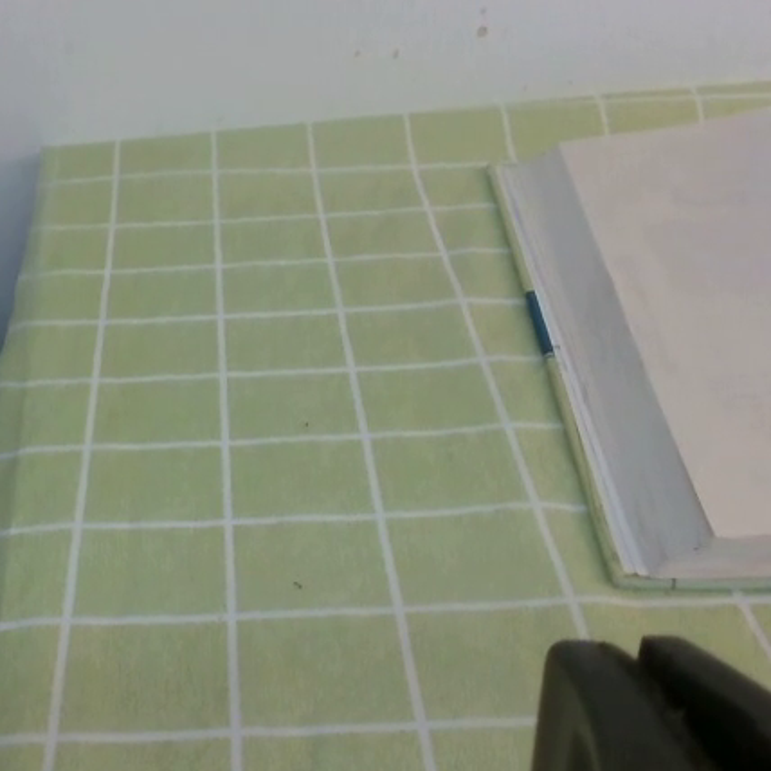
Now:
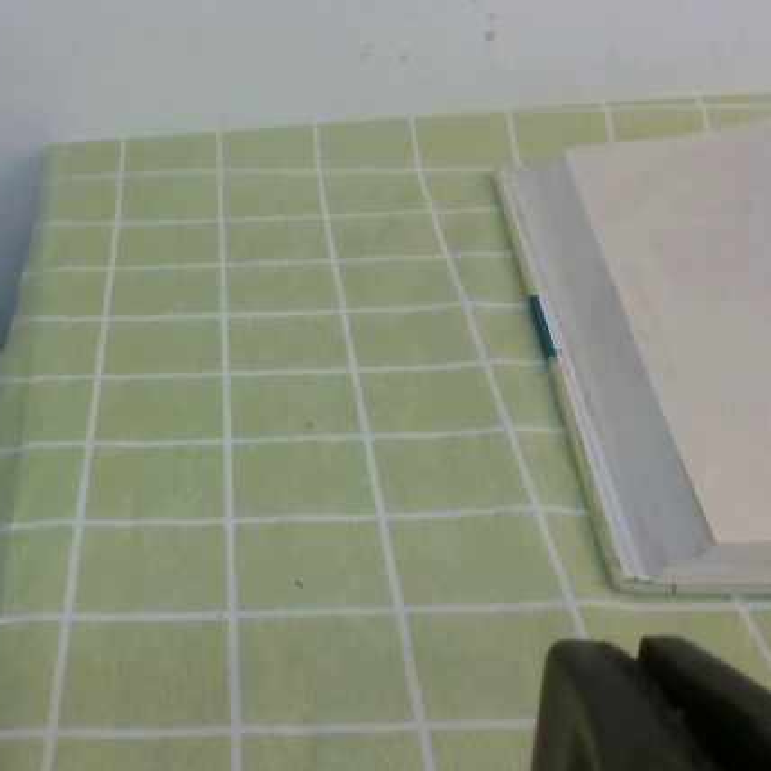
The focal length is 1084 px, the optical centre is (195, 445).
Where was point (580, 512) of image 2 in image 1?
[579, 508]
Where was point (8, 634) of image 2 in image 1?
[7, 640]
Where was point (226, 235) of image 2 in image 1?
[221, 235]
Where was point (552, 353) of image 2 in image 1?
[549, 349]
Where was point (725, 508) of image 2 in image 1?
[723, 502]
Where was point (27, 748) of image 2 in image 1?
[27, 753]
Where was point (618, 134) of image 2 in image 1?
[613, 126]
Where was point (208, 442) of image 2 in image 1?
[205, 444]
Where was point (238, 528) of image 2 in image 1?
[237, 530]
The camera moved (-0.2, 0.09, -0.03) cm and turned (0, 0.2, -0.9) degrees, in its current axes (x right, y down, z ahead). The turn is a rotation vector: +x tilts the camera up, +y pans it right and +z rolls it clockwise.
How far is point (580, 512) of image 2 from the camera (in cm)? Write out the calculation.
In image 1: (579, 508)
Lens distortion: small
With the camera's turn undone = (579, 508) rotated by (0, -0.2, 0.9) degrees = (574, 514)
Parallax in x = 574 - 580 = -6 px, too small to triangulate
Depth ≈ 33.9 cm
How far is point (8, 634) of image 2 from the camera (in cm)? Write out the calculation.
In image 1: (7, 640)
Lens distortion: small
With the camera's turn undone = (7, 640) rotated by (0, -0.2, 0.9) degrees = (0, 637)
Parallax in x = 0 - 8 = -8 px, too small to triangulate
Depth ≈ 30.9 cm
